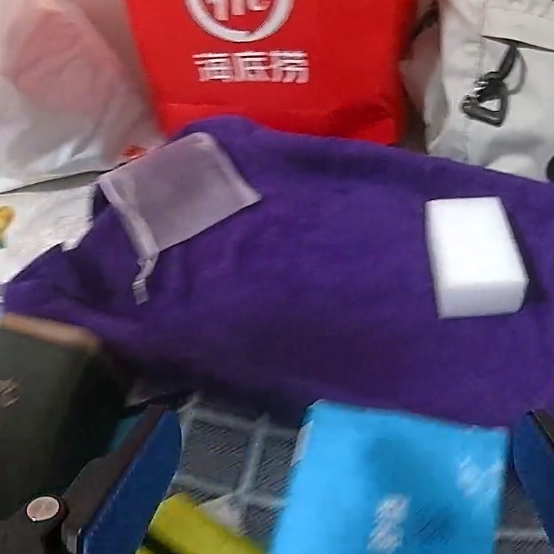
If this photo were flipped horizontally, left to right, would the sheer organza pouch be on the right or left side of the white sponge block at pixel (476, 257)?
Answer: right
If the white sponge block at pixel (476, 257) and the dark green book were accidentally swapped, on which side of the white sponge block at pixel (476, 257) would the dark green book then be, left or right?
Answer: right
Would the dark green book be in the half of this photo touching the neighbouring image if the neighbour went on the right?
Answer: no
To move the sheer organza pouch off the picture by the shortest route, should it be slid right or left?
Answer: left
With view-space z negative in front of the camera, would the white sponge block at pixel (476, 257) or the dark green book have a z of greater magnitude? Answer the dark green book or the white sponge block at pixel (476, 257).
Answer: the white sponge block
Which of the white sponge block at pixel (476, 257) or the dark green book survives longer if the picture is cropped upward from its bottom?
Answer: the white sponge block
